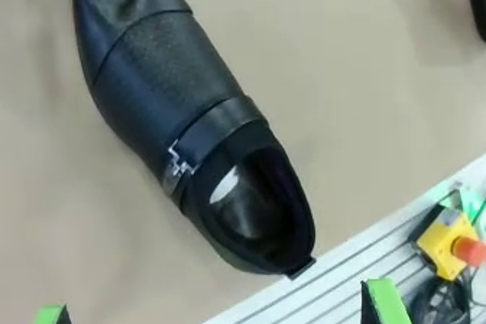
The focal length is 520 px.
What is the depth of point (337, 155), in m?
0.474
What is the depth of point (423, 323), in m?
0.733
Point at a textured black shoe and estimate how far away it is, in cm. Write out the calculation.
Location: (165, 90)
Edge pixels: (132, 149), (235, 79)
Apparent size = sqrt((235 - 132)**2 + (149 - 79)**2) = 125 px
True size ~ 8.5 cm
Distance = focal length * true size / apparent size = 520 * 8.5 / 125 = 35.4 cm
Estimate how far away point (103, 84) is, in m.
0.352
